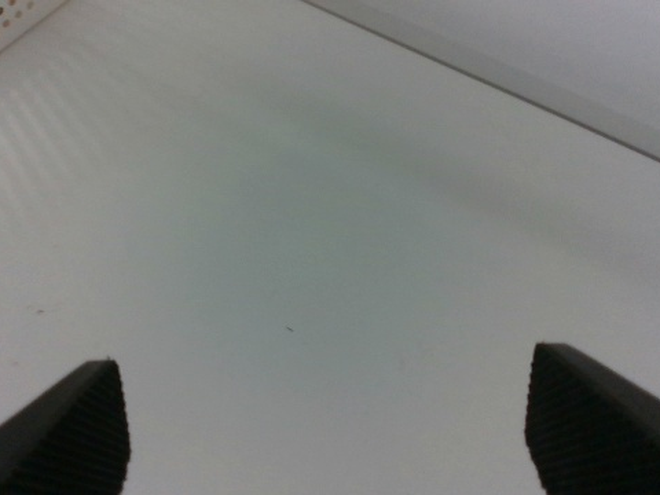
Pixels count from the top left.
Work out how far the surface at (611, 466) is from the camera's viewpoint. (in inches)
~3.6 in

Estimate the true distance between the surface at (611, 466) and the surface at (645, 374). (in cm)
~42.6 cm

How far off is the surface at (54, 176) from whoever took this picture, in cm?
~52.7 cm

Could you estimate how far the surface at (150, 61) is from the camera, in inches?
~23.3 in

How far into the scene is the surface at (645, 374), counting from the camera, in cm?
~47.0 cm

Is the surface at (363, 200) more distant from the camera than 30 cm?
yep

